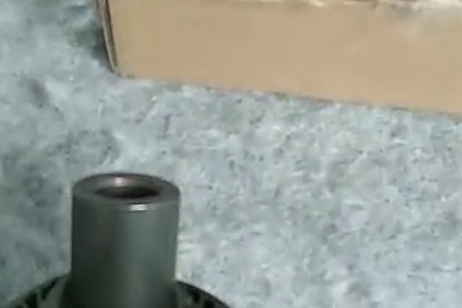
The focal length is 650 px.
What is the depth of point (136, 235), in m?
0.10
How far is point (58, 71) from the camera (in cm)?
17.6
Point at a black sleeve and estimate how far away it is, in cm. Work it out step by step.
Position in the image: (125, 231)
Edges: (68, 280), (175, 285)
Size in the image = √((175 − 68)² + (285 − 280)²) = 107 px
Physical size ≈ 1.8 cm
Distance = focal length × physical size ÷ size in the image = 650 × 1.8 ÷ 107 = 10.9 cm
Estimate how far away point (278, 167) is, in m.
0.17
